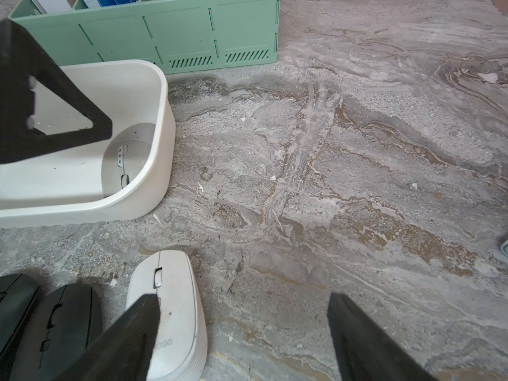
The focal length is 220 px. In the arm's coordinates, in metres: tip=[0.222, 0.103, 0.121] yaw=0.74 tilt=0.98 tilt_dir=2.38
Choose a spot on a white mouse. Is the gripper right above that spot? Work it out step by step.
White mouse: pixel (176, 292)
Going straight down, the gripper lands at: (265, 311)
Gap right in the image ≈ -0.071 m
Gap up in the image ≈ 0.012 m
Image right, in the arm's axes = (cos(yaw), sin(yaw)) = (cos(0.74), sin(0.74)) = (0.738, 0.674)
Image up, in the arm's axes = (-sin(yaw), cos(yaw)) = (-0.674, 0.738)
Move = gap right · image right + gap up · image up = -0.071 · (0.738, 0.674) + 0.012 · (-0.674, 0.738) = (-0.060, -0.039) m
Goal = tip + move = (0.222, 0.103) + (-0.060, -0.039) = (0.162, 0.064) m
Length of the move = √((-0.060)² + (-0.039)²) = 0.072 m
Lined up (within 0.02 m)? 0.072 ≥ 0.02, so no
